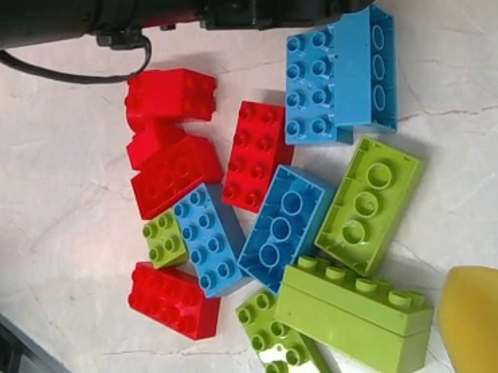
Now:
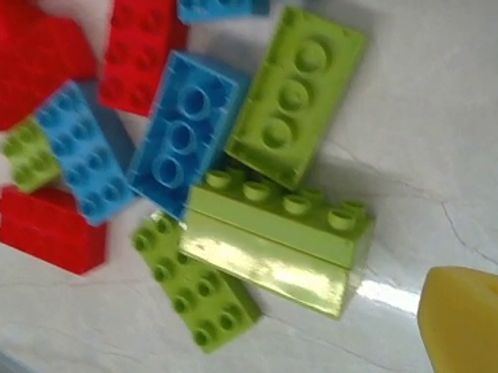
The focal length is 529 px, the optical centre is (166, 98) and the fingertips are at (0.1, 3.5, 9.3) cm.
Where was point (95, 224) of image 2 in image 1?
[210, 297]
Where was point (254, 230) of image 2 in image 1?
[331, 301]
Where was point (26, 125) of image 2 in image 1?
[164, 214]
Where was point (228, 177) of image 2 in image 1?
[315, 261]
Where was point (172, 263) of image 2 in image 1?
[268, 334]
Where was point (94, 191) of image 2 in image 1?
[212, 268]
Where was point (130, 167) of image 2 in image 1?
[241, 251]
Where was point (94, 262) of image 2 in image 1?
[205, 332]
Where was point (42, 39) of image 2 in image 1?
[183, 151]
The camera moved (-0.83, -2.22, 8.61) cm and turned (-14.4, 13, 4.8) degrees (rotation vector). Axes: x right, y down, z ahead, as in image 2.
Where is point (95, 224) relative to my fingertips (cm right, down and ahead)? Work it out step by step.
In image 1: (210, 297)
Lens distortion: small
Corrected for the turn = (210, 297) rotated by (14.4, -13, -4.8) degrees = (100, 157)
Shift in y = 157 - 224 = -67 px
Pixels from centre = 157 - 98 = 59 px
Depth = (focal length * move down - pixels from centre * move ahead) / shift = (529 * (-2.22) - 59 * 8.61) / (-67) = (-1174.38 - 507.99) / (-67) = -1682.37 / (-67) = 25.1 cm
Right of the camera = (x - centre x) * depth / focal length = (95 - 166) * 25.1 / 529 = -3.4 cm
Down from the camera = (y - centre y) * depth / focal length = (224 - 98) * 25.1 / 529 = 6.0 cm
From the fingertips = (right, down, depth) - fingertips = (-3.4, 6.0, 25.1) - (0.1, 3.5, 9.3) = (-3.5, 2.5, 15.8) cm
Between the fingers? no
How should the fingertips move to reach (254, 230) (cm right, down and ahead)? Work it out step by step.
In image 1: (331, 301)
Lens distortion: small
Corrected for the turn = (331, 301) rotated by (14.4, -13, -4.8) degrees = (209, 145)
Shift in y = 145 - 230 = -85 px
Pixels from centre = 145 - 98 = 47 px
Depth = (focal length * move down - pixels from centre * move ahead) / shift = (529 * (-2.22) - 47 * 8.61) / (-85) = (-1174.38 - 404.67) / (-85) = -1579.05 / (-85) = 18.6 cm
Right of the camera = (x - centre x) * depth / focal length = (254 - 166) * 18.6 / 529 = 3.1 cm
Down from the camera = (y - centre y) * depth / focal length = (230 - 98) * 18.6 / 529 = 4.6 cm
From the fingertips = (right, down, depth) - fingertips = (3.1, 4.6, 18.6) - (0.1, 3.5, 9.3) = (3.0, 1.1, 9.3) cm
Between the fingers? no
